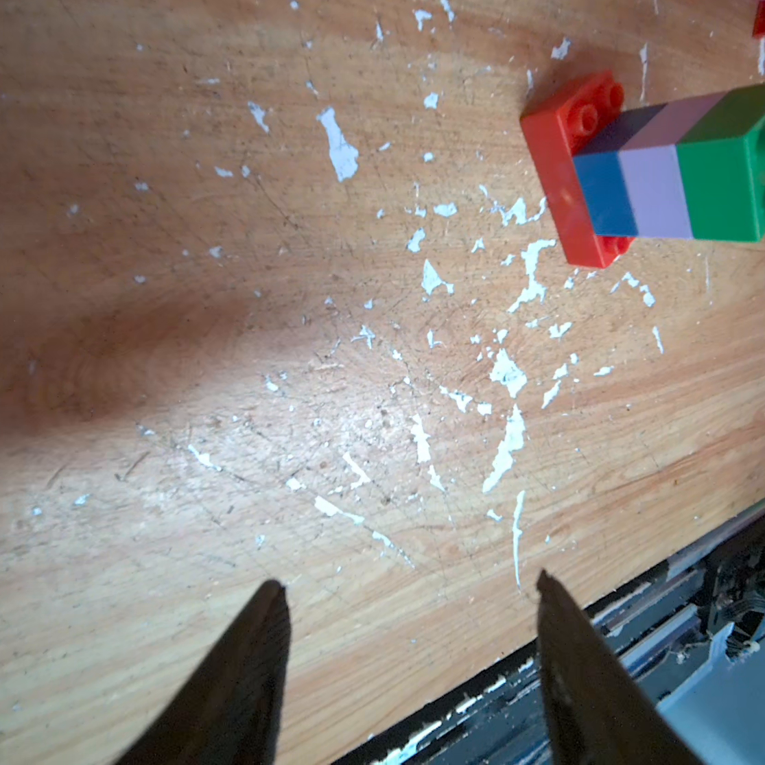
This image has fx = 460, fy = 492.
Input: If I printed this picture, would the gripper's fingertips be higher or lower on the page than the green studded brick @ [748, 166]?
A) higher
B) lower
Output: B) lower
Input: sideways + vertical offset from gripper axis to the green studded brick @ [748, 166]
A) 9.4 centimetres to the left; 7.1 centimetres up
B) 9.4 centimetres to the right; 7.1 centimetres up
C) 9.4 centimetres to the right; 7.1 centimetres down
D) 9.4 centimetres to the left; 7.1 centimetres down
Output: B) 9.4 centimetres to the right; 7.1 centimetres up
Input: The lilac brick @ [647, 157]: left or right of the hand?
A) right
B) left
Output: A) right
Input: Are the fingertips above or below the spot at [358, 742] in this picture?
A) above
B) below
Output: A) above
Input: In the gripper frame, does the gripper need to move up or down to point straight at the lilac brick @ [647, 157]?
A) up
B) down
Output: A) up
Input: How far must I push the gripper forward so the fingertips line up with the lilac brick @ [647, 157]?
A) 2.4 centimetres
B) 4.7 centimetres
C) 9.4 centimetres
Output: C) 9.4 centimetres
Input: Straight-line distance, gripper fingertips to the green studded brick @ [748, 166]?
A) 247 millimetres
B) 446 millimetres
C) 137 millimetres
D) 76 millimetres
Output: C) 137 millimetres
